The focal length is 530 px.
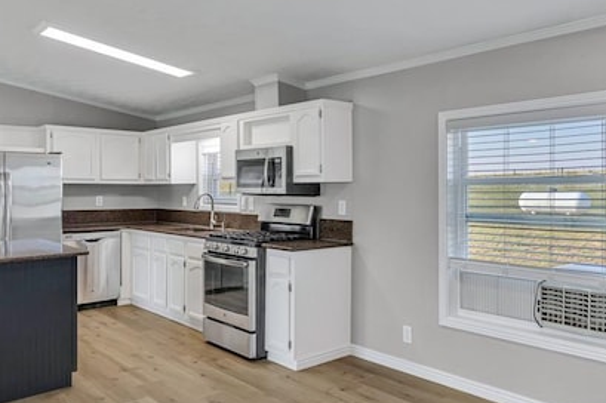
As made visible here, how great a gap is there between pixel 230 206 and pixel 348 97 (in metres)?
2.11

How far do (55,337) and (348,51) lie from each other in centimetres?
283

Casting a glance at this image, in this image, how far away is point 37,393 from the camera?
12.2 feet

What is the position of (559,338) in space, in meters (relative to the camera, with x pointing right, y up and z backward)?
(1.51, -0.80, -3.07)

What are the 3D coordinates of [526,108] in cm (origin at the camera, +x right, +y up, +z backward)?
(138, 57, -315)

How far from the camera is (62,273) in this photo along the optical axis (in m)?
3.80

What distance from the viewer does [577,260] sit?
2990 millimetres

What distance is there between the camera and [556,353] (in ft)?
10.1

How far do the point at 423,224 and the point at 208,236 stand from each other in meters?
2.02

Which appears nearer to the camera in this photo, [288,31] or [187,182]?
[288,31]

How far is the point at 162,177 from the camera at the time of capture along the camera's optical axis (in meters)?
6.41

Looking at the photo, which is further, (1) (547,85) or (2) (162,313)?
(2) (162,313)

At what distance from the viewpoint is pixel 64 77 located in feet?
18.6

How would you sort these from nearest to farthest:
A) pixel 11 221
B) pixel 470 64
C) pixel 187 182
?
pixel 470 64 → pixel 11 221 → pixel 187 182

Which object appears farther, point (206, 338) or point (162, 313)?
point (162, 313)

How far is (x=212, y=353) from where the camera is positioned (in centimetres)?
453

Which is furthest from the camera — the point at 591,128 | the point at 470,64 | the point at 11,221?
the point at 11,221

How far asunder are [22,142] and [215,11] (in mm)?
3780

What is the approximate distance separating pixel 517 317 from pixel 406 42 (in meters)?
1.94

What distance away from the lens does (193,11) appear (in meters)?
3.42

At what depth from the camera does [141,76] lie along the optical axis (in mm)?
5279

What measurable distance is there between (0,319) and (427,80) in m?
3.24

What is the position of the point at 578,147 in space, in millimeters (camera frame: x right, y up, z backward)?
(1599, 313, -2955)
